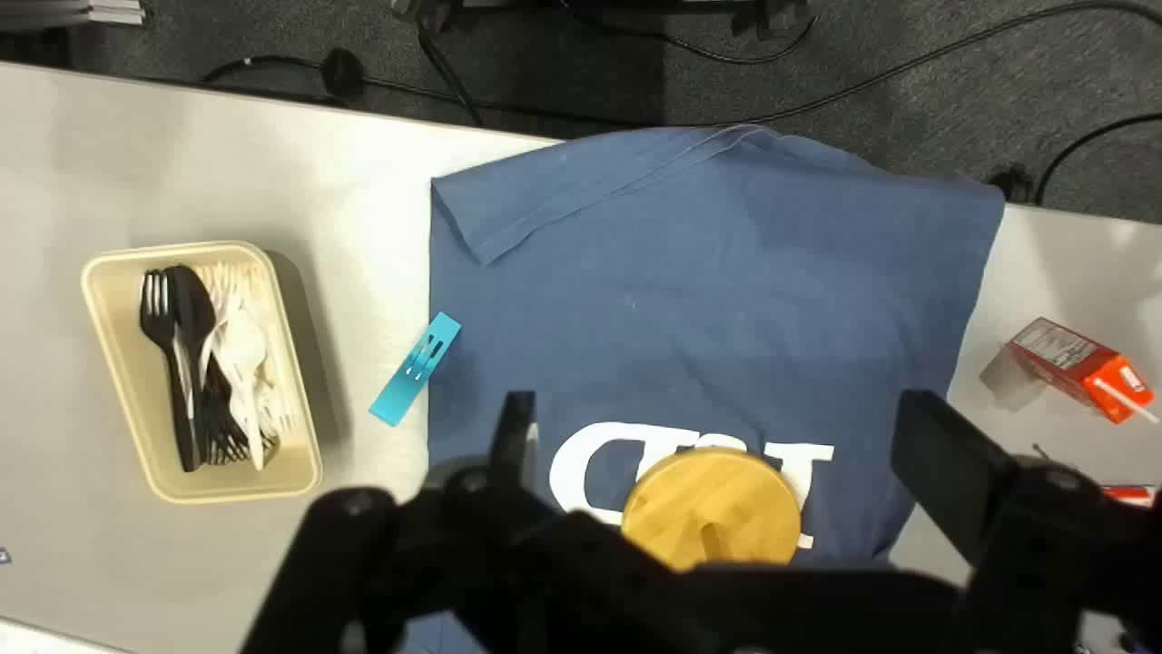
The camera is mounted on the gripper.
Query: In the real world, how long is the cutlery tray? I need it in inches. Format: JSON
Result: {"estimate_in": 8.9}
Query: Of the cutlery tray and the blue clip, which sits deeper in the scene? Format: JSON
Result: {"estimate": "cutlery tray"}
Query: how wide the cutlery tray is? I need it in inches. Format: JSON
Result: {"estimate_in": 6.2}
